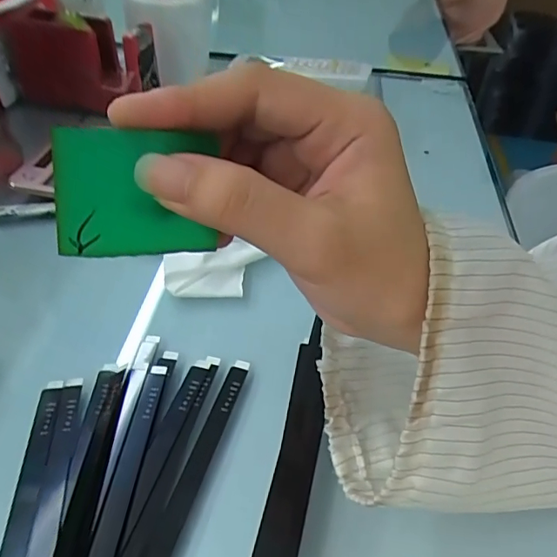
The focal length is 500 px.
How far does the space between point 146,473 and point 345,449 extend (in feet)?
0.320

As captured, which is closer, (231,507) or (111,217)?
(111,217)

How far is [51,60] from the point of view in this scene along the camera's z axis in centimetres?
47.5

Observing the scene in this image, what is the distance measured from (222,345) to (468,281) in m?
0.161

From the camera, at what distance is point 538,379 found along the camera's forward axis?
203 millimetres

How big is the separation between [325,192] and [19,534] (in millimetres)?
192

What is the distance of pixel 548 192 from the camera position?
0.902m

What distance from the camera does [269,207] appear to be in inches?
5.95

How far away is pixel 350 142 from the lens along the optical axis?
0.535 ft

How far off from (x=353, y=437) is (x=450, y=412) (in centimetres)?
5.3

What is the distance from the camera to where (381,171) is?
0.540 ft

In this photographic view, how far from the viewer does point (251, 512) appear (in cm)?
22.6

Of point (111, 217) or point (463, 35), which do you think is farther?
point (463, 35)

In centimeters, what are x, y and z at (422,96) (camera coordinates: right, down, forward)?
(17.3, -21.9, 60.0)

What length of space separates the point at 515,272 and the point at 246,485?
0.151 meters

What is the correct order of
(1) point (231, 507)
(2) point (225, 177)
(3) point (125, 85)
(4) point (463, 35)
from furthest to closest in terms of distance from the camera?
(4) point (463, 35) > (3) point (125, 85) > (1) point (231, 507) > (2) point (225, 177)

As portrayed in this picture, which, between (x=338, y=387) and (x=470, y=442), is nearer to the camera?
(x=470, y=442)

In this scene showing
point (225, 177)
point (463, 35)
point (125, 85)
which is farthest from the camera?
point (463, 35)

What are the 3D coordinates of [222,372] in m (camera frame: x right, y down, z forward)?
(-0.032, 0.054, 0.287)

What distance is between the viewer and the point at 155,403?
0.264 metres

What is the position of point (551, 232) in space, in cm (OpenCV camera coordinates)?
(52.4, -8.8, 96.0)

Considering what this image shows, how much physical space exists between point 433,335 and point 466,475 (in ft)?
0.192

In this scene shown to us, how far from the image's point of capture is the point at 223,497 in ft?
0.766
